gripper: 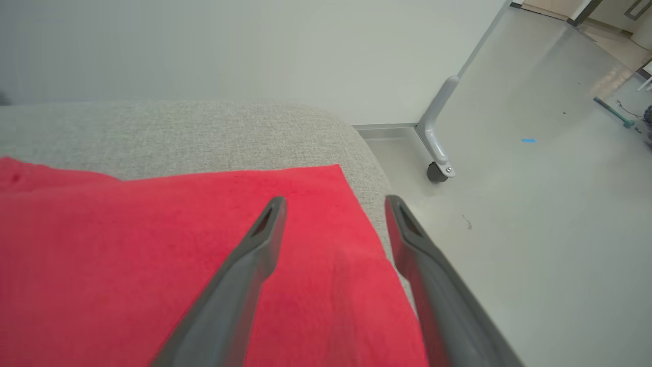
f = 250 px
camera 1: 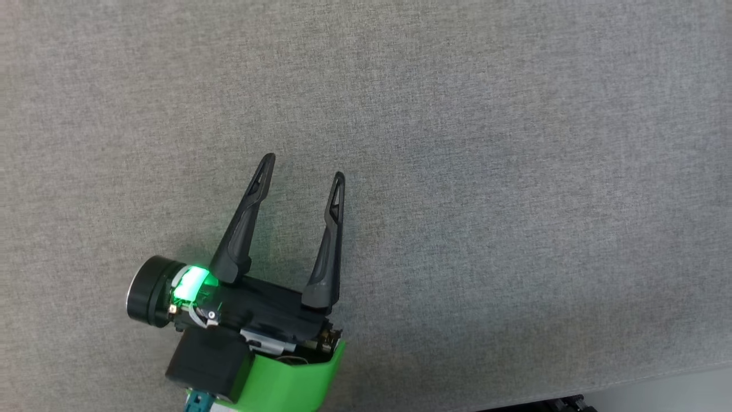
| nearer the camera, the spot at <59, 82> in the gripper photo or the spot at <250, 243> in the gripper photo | The spot at <250, 243> in the gripper photo. |
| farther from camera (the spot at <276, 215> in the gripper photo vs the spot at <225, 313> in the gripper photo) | The spot at <276, 215> in the gripper photo. |
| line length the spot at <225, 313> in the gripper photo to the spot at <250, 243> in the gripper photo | 2.5 cm. |
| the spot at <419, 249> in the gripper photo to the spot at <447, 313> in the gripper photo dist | 2.1 cm. |
